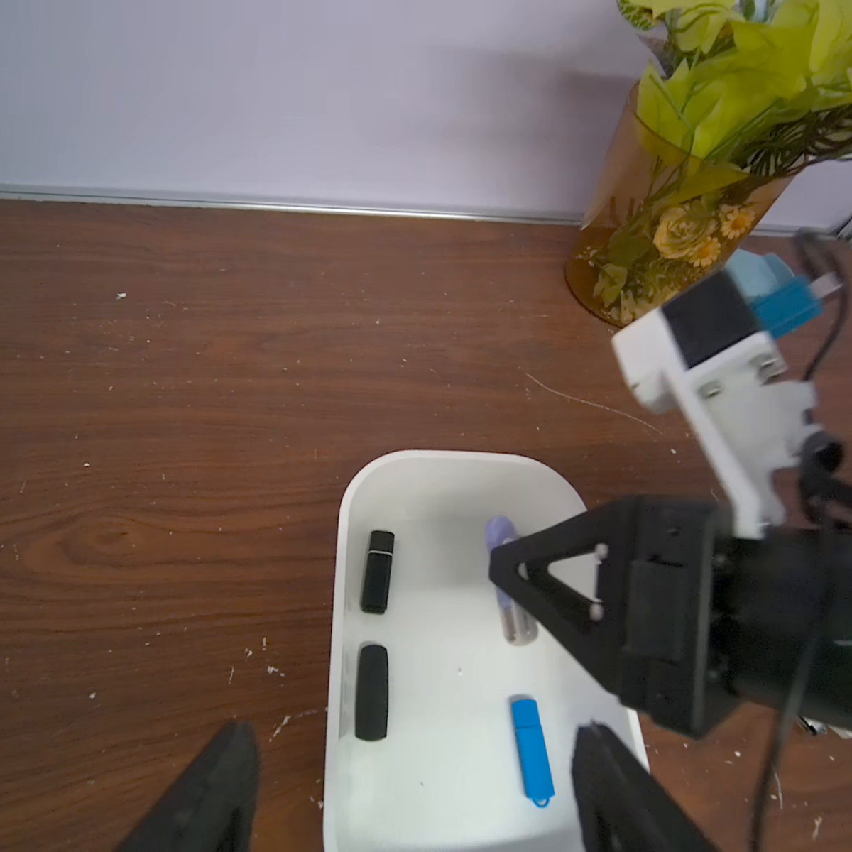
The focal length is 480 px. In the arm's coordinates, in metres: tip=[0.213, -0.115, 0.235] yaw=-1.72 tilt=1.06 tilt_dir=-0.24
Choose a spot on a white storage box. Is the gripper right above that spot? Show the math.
White storage box: at (424, 788)
Where the gripper would land: (353, 768)
Error right in the picture: about 0.043 m
Error up in the picture: about -0.010 m
Picture right, in the arm's axes = (cos(yaw), sin(yaw)) = (cos(-1.72), sin(-1.72)) = (-0.149, -0.989)
Picture up, in the arm's axes = (-sin(yaw), cos(yaw)) = (0.989, -0.149)
Move = error right * picture right + error up * picture up = 0.043 * (-0.149, -0.989) + (-0.010) * (0.989, -0.149) = (-0.016, -0.041) m
Goal = tip + move = (0.213, -0.115) + (-0.016, -0.041) = (0.197, -0.156) m
Distance to move = sqrt((-0.016)^2 + (-0.041)^2) = 0.044 m
Lined up (within 0.02 m)? 0.044 >= 0.02, so no
